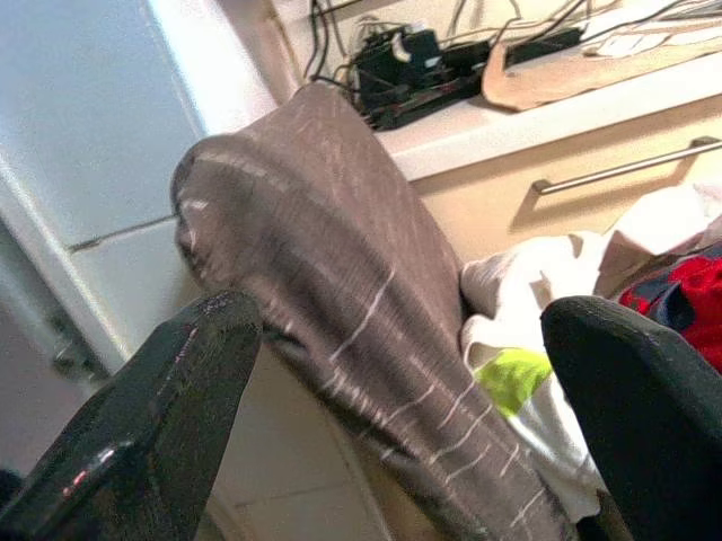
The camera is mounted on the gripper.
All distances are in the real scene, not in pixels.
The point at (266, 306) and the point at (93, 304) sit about 20.3 centimeters from each other.
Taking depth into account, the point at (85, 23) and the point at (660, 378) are 31.4 centimeters apart.
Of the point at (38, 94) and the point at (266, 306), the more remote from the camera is the point at (38, 94).
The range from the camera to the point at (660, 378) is 6.6 centimeters.
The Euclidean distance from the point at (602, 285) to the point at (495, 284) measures 11.4 centimeters.
